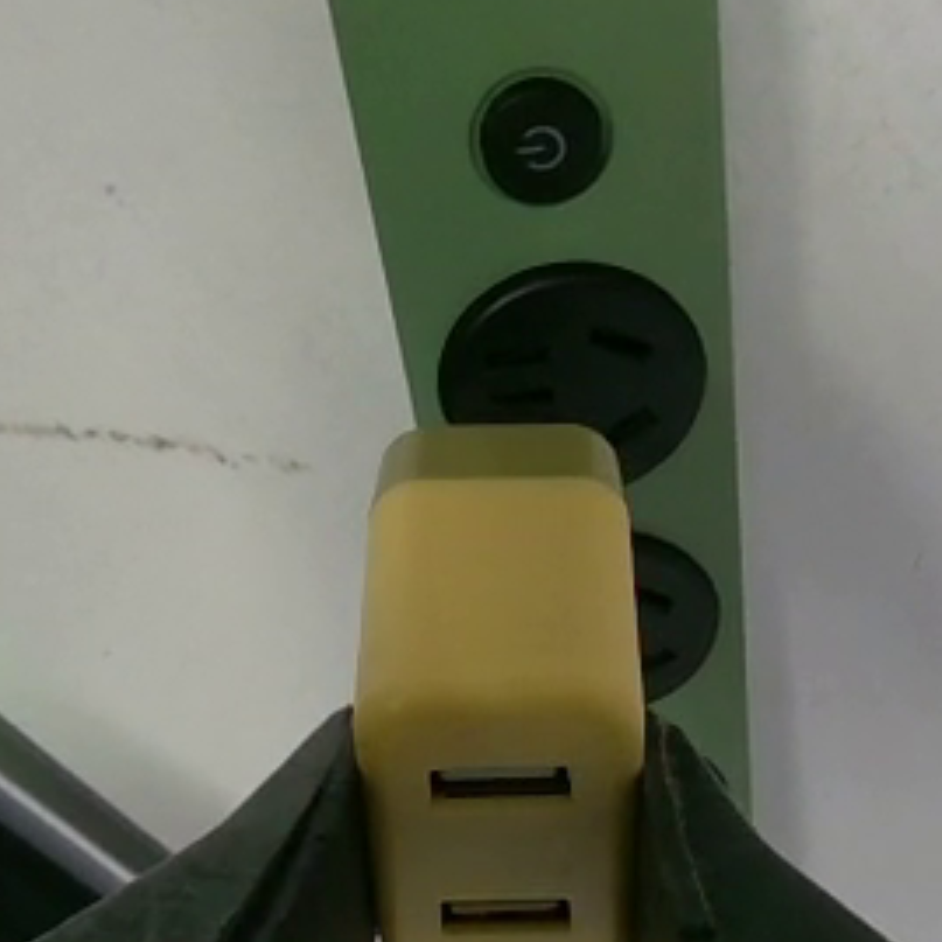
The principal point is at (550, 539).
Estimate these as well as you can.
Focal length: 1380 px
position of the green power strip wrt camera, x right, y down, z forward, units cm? (-0.3, -6.3, 16.2)
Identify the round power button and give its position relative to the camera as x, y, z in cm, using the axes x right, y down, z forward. (-0.1, -5.0, 17.1)
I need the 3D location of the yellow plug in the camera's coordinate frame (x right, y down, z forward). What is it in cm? (-0.4, 1.5, 12.5)
